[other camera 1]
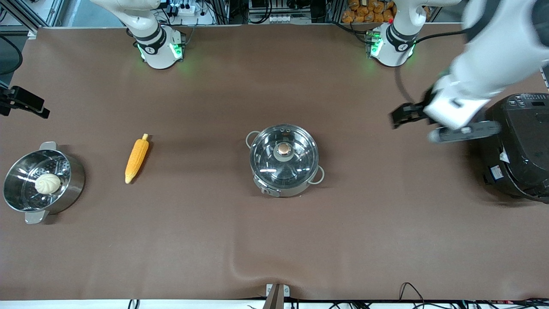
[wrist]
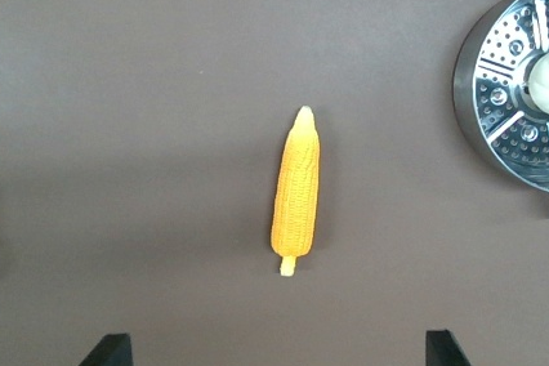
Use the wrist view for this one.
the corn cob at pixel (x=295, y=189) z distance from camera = 23.0 inches
